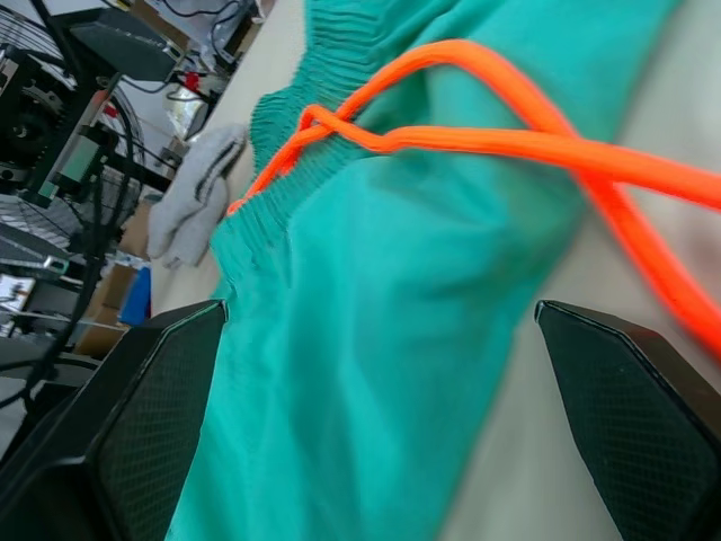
The point at (x=430, y=419): more than 19 centimetres from the lens or not? Yes or no?
Answer: No.
How much farther away does the point at (x=497, y=360) sit than the point at (x=686, y=331) in centimeters? Digits only.
Answer: 2.3
Compare the point at (x=10, y=168) with the point at (x=533, y=386): which one is closer to the camera?
Answer: point at (x=533, y=386)
From the camera, how far is the point at (x=544, y=499) in centimeters? Digits only.
Answer: 8.6
